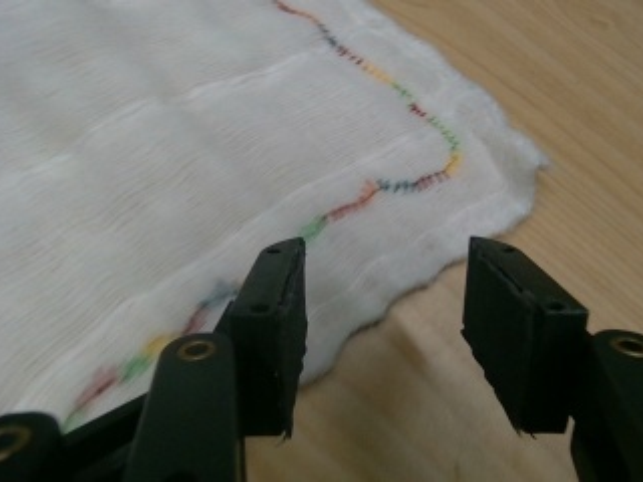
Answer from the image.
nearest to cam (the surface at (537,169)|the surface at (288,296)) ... surface at (288,296)
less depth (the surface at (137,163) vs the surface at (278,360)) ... surface at (278,360)
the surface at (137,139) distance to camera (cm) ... 13.7
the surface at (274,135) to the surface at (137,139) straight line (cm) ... 4.2
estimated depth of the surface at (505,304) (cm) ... 7.7
